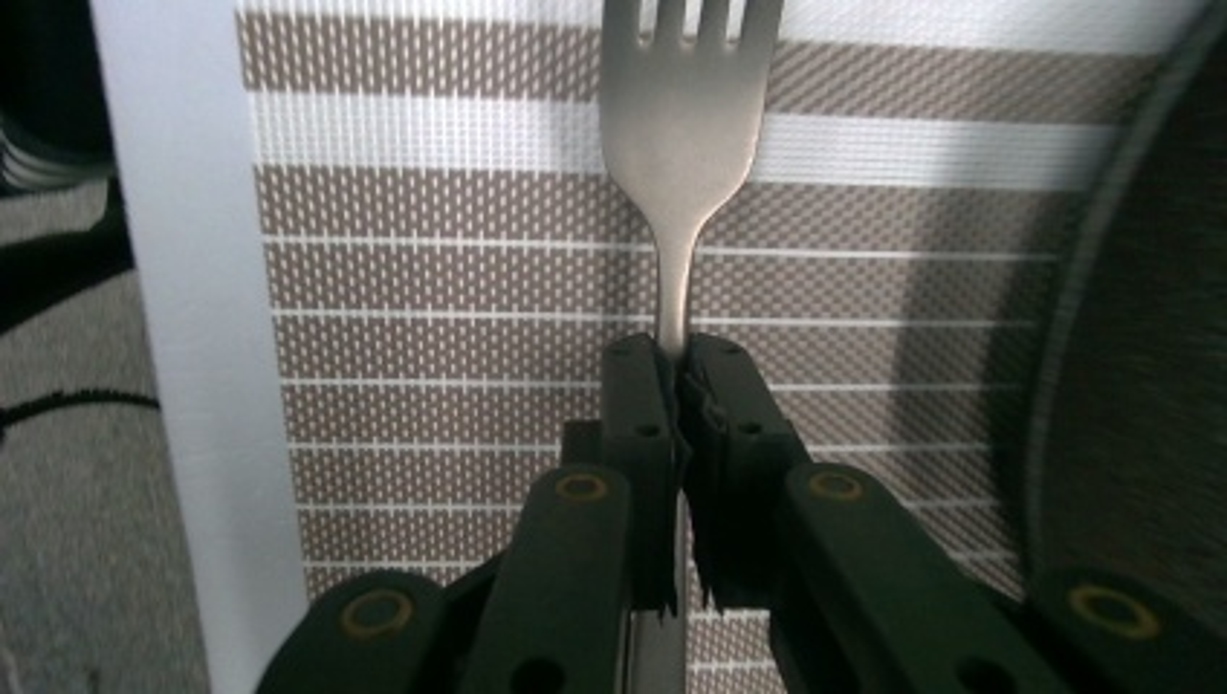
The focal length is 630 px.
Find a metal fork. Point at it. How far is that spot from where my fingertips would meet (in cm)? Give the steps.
Where the fingertips would meet: pixel (662, 383), depth ≈ 11.2 cm
Metal fork: pixel (684, 131), depth ≈ 8.3 cm
Forward = object depth − fingertip depth = 8.3 − 11.2 = -2.9 cm
Right of the fingertips ≈ 0.1 cm
Down from the fingertips ≈ -3.5 cm
Total distance = √(forward² + right² + down²) = √((-2.9)² + 0.1² + (-3.5)²) = 4.5 cm
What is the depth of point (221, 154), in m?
0.103
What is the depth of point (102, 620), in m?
0.814
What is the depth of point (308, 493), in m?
0.122
